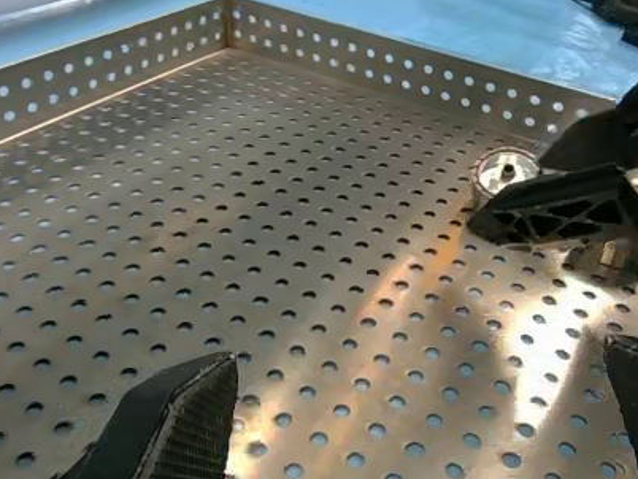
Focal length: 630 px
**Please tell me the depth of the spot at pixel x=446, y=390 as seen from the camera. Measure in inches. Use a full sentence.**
Looking through the camera, the spot at pixel x=446, y=390 is about 8.6 inches away.

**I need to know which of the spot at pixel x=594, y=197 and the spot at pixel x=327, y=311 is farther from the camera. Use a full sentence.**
Of the pair the spot at pixel x=594, y=197 and the spot at pixel x=327, y=311, the one farther out is the spot at pixel x=327, y=311.

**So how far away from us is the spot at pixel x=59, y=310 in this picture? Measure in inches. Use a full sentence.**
The range from the camera to the spot at pixel x=59, y=310 is 9.8 inches.

